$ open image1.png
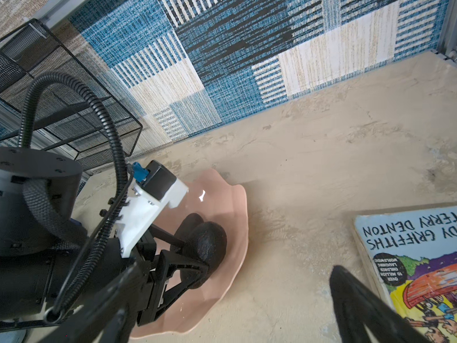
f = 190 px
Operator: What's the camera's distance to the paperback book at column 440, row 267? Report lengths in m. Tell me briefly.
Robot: 0.193 meters, roughly.
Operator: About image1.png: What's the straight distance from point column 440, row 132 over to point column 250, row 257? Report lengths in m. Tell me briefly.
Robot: ~0.366 meters
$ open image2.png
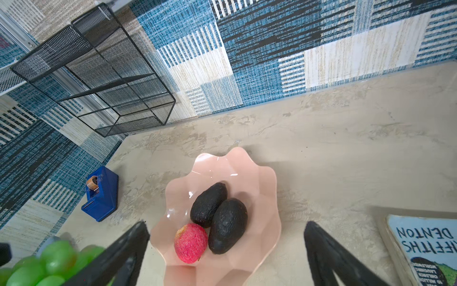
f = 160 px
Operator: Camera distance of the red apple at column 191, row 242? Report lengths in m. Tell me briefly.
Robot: About 0.271 meters.
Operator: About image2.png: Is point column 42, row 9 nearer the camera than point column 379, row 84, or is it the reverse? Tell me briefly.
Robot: The closer one is point column 379, row 84.
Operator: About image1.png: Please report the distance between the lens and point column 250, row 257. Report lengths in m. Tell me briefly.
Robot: It's 0.314 meters away.
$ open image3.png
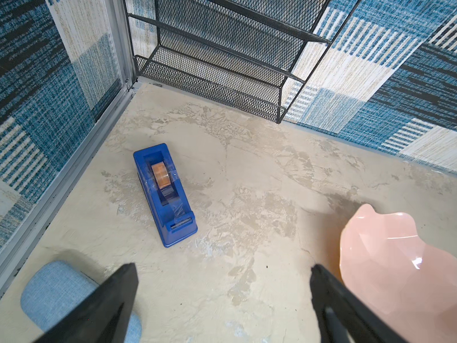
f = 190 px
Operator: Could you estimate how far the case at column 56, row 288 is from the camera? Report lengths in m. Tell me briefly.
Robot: About 0.237 meters.
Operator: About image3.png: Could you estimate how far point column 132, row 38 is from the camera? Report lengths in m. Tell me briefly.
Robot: Close to 0.465 meters.
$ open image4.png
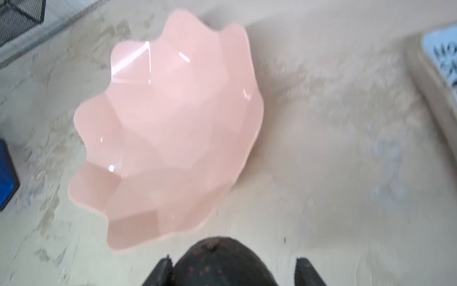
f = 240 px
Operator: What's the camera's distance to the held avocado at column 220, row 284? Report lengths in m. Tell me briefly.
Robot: The held avocado at column 220, row 284 sits about 0.074 meters away.
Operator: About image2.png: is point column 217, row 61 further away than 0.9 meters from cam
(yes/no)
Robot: no
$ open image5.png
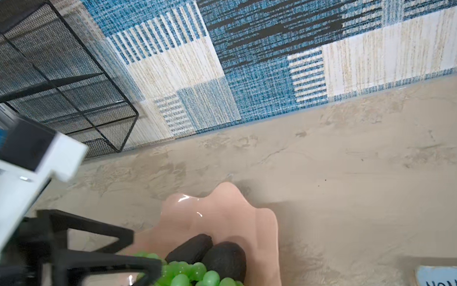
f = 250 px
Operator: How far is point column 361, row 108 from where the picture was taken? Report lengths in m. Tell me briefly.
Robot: Around 0.483 meters.
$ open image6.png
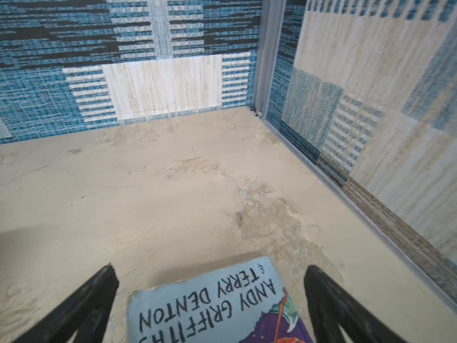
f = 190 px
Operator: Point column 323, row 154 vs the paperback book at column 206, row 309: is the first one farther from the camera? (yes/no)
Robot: yes
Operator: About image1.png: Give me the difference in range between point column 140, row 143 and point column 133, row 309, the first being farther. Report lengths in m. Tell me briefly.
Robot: My estimate is 0.631 meters.
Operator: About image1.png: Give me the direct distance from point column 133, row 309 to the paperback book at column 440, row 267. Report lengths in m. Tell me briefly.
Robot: About 0.286 meters apart.
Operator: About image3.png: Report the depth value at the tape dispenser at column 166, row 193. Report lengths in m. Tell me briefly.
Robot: Looks like 0.316 meters.
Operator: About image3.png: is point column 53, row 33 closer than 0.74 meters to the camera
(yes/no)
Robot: yes
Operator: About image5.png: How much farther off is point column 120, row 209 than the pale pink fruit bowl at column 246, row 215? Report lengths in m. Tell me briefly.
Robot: 0.198 meters, approximately.
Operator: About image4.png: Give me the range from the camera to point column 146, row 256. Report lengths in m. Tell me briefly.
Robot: Maybe 0.294 meters.
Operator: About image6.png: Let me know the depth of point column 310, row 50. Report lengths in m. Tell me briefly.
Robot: It's 0.360 meters away.
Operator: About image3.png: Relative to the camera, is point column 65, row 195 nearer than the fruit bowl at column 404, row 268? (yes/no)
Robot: yes
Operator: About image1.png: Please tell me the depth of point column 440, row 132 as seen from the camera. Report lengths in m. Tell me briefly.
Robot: 0.299 meters or so.
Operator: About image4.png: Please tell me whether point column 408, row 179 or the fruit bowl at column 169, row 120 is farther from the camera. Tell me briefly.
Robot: My answer is the fruit bowl at column 169, row 120.
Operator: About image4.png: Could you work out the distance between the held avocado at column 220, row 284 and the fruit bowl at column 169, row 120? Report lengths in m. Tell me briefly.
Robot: I'd say 0.285 meters.
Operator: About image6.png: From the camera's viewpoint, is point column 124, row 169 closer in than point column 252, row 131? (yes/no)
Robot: yes
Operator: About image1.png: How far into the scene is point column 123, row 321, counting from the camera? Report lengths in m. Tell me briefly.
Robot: About 0.084 meters from the camera.
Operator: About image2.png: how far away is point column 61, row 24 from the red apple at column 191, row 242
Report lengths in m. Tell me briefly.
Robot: Roughly 0.717 meters in a straight line.
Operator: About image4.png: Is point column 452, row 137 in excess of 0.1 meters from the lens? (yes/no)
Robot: yes
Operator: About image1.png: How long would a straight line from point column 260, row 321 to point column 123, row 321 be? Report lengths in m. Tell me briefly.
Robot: Around 0.233 meters, point to point.
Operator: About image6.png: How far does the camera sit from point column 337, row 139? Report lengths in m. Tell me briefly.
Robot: I'd estimate 0.350 meters.
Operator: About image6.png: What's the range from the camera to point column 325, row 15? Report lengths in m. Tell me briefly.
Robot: The camera is 0.320 meters from point column 325, row 15.
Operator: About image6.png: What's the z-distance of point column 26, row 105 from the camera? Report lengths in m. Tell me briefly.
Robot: About 0.347 meters.
